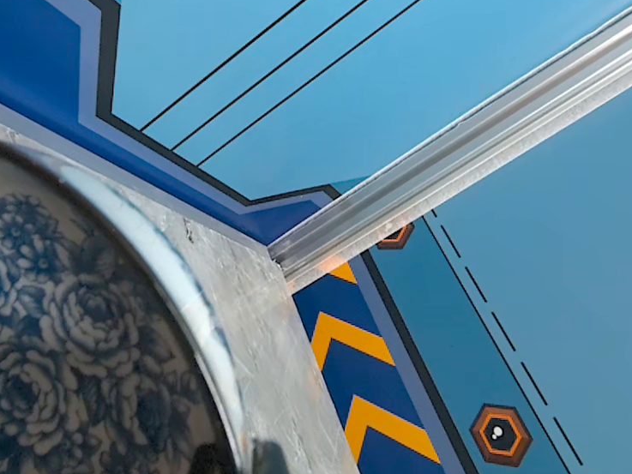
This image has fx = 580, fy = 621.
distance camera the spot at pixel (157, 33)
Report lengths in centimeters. 34.1 centimeters
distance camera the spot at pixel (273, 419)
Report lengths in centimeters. 41.8 centimeters
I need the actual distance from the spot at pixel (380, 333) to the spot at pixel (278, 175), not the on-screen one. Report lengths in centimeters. 18.4 centimeters
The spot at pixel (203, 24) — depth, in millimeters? 350 millimeters
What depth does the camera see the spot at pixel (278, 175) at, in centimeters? 53.3 centimeters
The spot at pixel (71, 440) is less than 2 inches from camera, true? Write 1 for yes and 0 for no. 0
